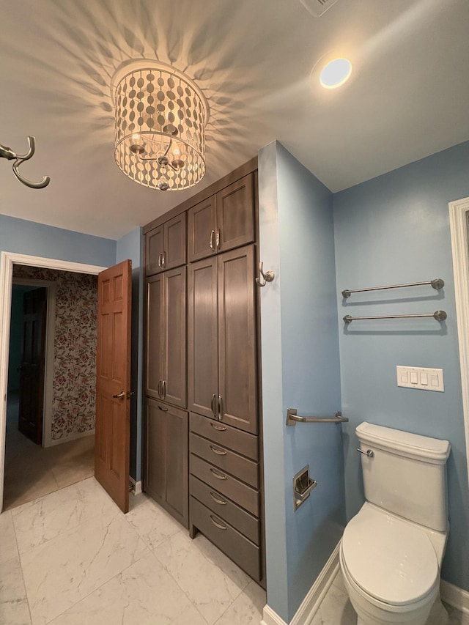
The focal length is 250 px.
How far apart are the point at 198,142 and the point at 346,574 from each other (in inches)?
77.7

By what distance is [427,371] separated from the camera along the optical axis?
1455 mm

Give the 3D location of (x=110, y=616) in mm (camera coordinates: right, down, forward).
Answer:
(-651, 1595, 1320)

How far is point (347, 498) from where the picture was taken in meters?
1.76

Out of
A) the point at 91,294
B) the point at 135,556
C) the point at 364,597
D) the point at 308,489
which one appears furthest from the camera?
the point at 91,294

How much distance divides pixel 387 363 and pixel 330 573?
1324 mm

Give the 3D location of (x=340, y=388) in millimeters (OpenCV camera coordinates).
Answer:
(751, 541, 1786)

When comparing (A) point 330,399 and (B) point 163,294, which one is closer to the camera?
(A) point 330,399

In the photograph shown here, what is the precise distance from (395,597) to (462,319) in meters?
1.28

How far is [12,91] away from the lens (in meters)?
1.04

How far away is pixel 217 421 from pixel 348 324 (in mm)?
1115

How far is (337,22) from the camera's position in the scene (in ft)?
2.66

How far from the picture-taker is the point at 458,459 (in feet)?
4.46

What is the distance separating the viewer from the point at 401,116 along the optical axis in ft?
3.91

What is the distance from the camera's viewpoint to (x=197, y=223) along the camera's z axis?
1834 mm

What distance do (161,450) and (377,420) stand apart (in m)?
1.66

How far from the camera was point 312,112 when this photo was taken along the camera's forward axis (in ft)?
3.79

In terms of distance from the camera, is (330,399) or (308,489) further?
(330,399)

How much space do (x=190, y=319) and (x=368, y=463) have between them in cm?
147

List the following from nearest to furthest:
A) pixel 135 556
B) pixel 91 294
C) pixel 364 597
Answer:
pixel 364 597 → pixel 135 556 → pixel 91 294

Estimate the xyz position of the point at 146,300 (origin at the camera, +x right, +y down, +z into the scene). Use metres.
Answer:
(-0.82, -0.11, 2.34)

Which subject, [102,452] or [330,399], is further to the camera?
[102,452]

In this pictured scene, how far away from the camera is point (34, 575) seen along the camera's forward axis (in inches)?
60.8
